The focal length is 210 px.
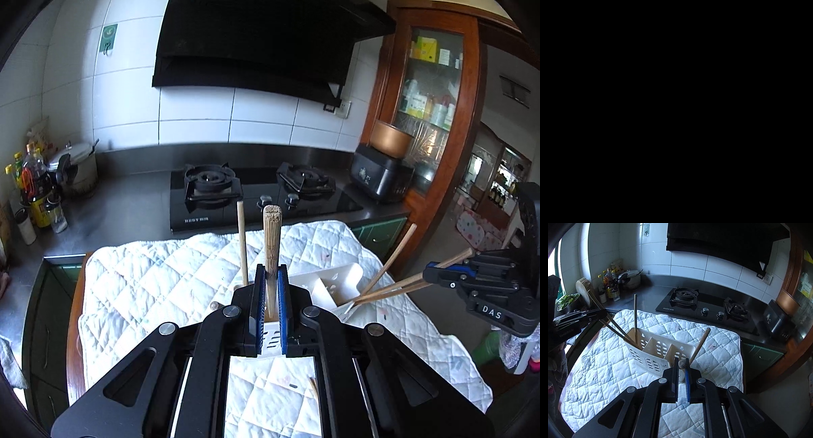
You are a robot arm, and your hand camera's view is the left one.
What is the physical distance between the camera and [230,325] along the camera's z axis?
0.074m

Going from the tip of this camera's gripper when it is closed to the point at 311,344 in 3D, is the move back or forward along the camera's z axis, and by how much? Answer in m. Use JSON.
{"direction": "back", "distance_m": 0.064}

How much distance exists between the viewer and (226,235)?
1.756 feet

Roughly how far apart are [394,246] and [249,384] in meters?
1.144

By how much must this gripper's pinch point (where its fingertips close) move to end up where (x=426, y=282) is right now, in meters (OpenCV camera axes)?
(0.170, 0.037, 0.045)

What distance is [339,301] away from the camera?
32.1 cm

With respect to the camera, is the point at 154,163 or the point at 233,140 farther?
the point at 233,140

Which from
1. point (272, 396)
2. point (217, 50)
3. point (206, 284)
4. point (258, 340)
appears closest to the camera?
point (258, 340)

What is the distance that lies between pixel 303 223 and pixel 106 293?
56.4cm

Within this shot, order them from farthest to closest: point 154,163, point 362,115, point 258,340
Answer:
point 362,115 → point 154,163 → point 258,340

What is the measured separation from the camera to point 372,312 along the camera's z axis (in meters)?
0.388

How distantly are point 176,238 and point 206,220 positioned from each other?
115 millimetres

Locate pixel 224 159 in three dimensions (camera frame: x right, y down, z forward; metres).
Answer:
(-0.231, -0.280, 0.952)

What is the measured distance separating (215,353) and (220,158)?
3.194 feet

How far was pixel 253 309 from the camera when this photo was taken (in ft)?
0.270

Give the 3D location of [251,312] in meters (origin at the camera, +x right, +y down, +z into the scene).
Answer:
(-0.009, 0.040, 0.081)

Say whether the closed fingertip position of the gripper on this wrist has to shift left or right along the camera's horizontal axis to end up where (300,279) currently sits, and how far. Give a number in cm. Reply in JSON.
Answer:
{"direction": "right", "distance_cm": 4.0}

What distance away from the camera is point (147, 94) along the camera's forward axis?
25.33 inches

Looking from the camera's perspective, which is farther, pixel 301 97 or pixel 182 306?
pixel 301 97

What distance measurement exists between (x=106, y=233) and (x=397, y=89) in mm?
1556

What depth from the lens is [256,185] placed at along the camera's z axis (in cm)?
85.0

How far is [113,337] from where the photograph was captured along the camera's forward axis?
238 mm

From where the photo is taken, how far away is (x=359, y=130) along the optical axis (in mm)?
1193

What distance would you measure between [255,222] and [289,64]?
706mm

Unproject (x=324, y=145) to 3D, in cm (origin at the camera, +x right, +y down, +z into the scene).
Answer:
(31.0, -43.4, 116.4)

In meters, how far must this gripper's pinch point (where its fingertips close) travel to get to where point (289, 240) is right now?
0.426

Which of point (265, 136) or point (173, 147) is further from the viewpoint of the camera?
point (265, 136)
